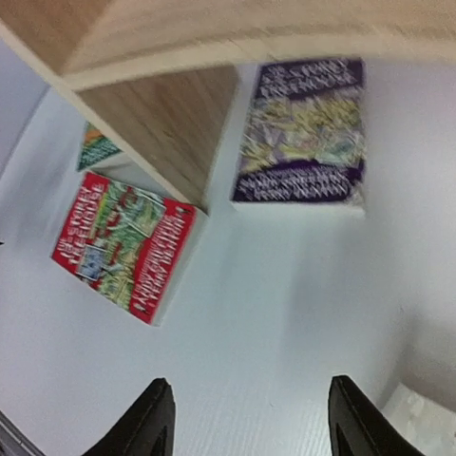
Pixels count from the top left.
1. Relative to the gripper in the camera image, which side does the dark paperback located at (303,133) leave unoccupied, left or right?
left
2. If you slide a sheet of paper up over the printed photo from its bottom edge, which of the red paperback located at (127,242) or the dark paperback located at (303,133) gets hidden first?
the red paperback
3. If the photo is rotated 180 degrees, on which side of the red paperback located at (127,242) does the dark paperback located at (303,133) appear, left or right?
left
